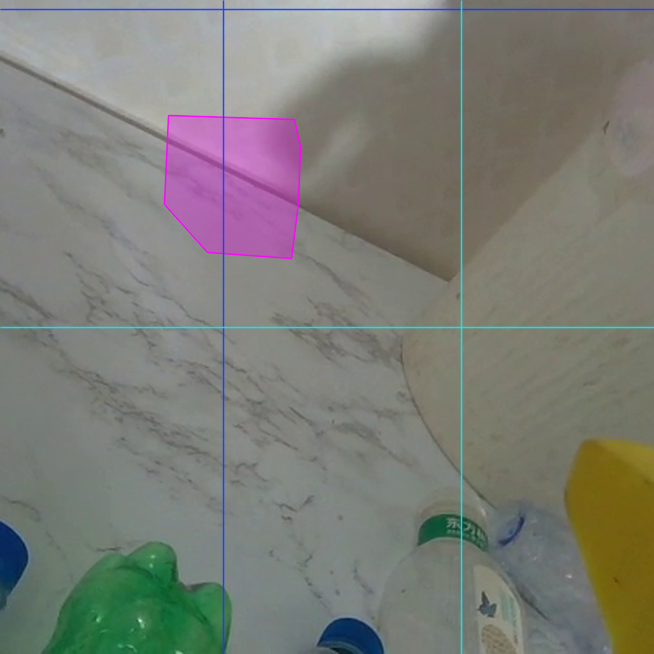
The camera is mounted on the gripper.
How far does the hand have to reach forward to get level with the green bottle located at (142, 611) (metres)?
0.056
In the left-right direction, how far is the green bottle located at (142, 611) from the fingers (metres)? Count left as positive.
0.041
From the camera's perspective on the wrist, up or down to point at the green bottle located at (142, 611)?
down
